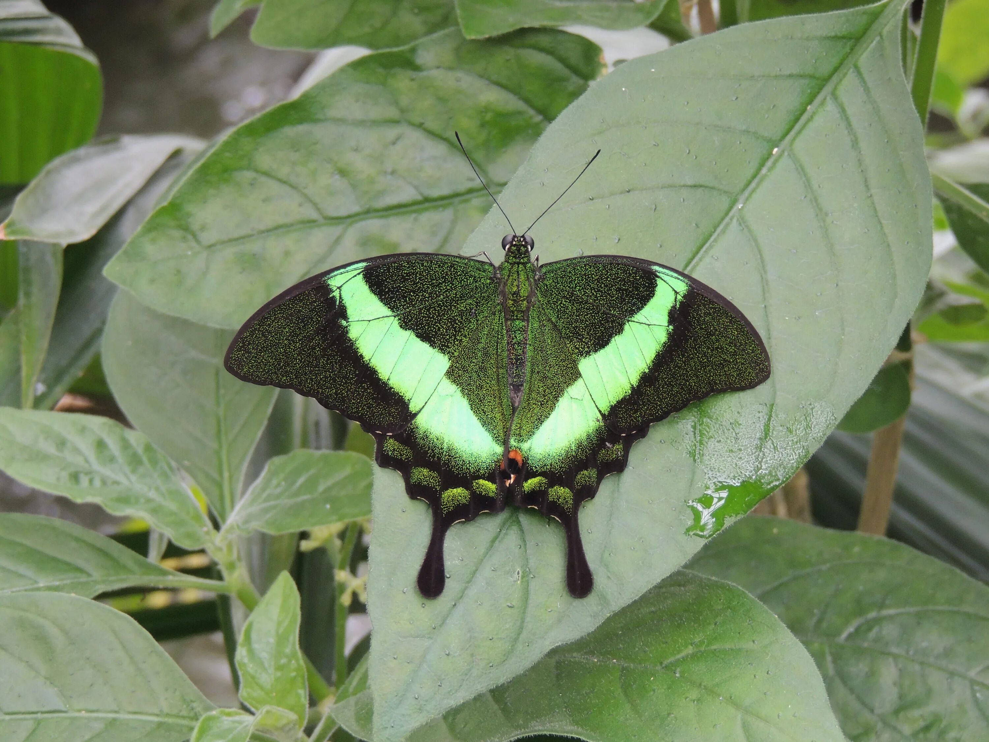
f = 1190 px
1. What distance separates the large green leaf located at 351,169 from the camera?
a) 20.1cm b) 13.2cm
a
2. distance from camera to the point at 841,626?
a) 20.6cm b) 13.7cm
a
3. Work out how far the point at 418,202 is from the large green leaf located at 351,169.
1.3cm
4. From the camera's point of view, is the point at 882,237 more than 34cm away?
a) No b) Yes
a
